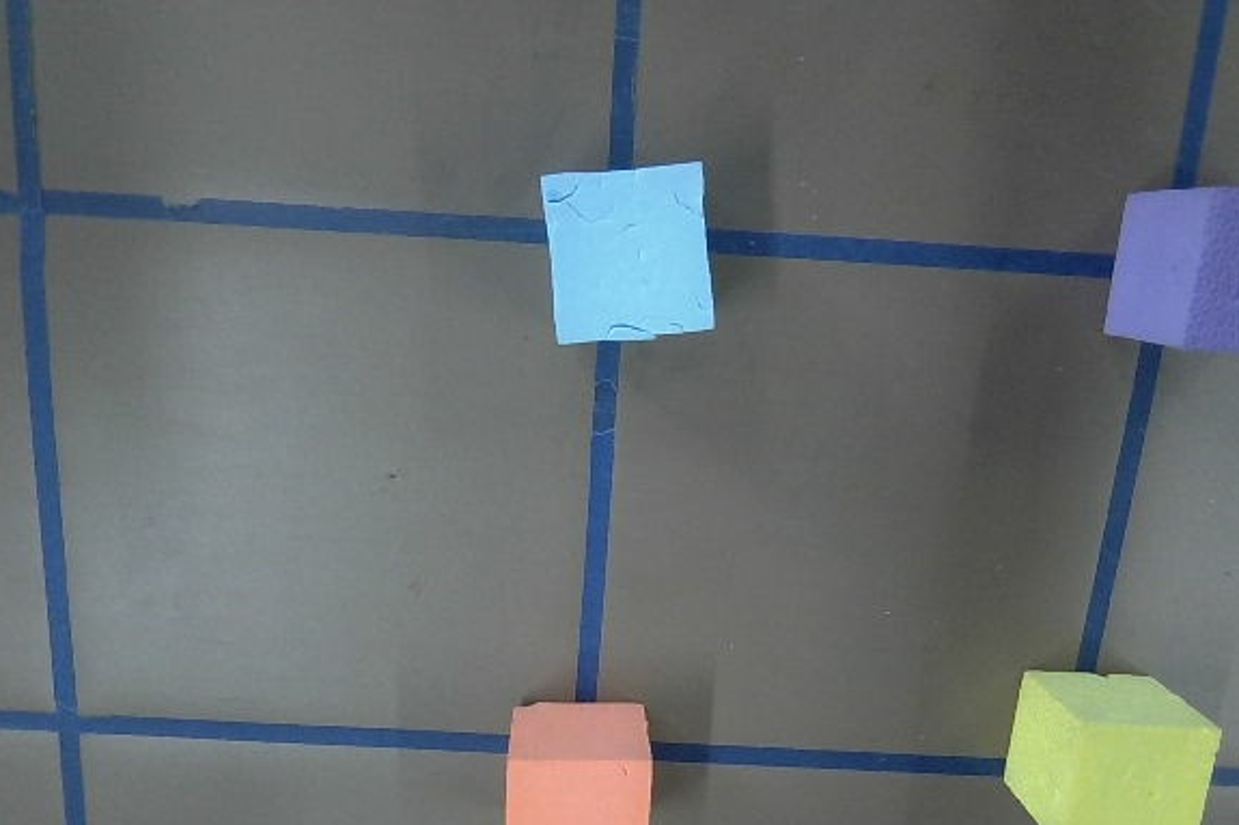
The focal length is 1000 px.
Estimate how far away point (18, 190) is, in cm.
41.3
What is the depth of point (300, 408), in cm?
43.7
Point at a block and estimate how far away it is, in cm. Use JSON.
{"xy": [628, 231], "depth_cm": 36.3}
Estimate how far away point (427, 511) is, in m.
0.449
